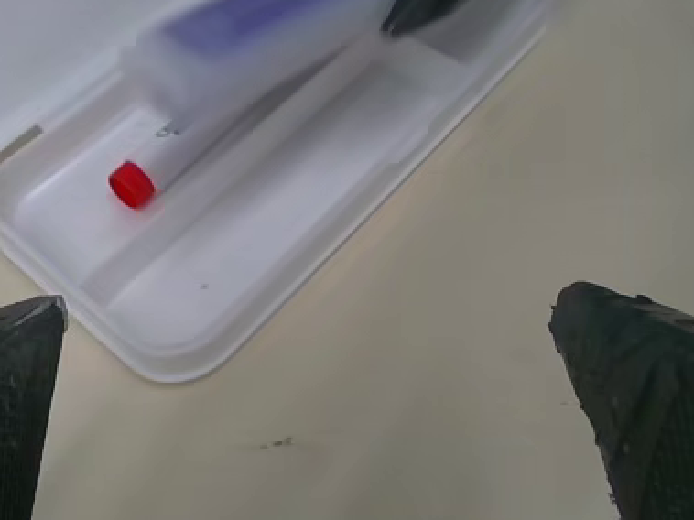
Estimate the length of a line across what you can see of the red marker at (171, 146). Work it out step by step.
True size ~ 1.5 cm
Endpoints: (158, 132), (190, 166)
Size in the image = sqrt((190 - 158)**2 + (166 - 132)**2) = 47 px
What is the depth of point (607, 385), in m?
0.088
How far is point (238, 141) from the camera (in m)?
0.230
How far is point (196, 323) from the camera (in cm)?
19.8
